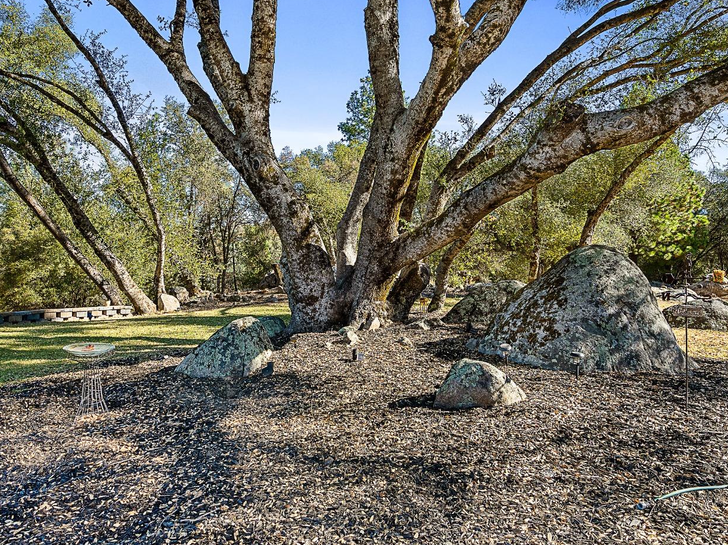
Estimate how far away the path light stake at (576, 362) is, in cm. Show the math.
Opposite edges: (582, 353), (576, 380)
True size: about 31.0 cm
Apparent size = sqrt((582 - 576)^2 + (380 - 353)^2) = 28 px
Focal length: about 420 px
Depth = focal length * true size / apparent size = 420 * 31.0 / 28 = 465.0 cm
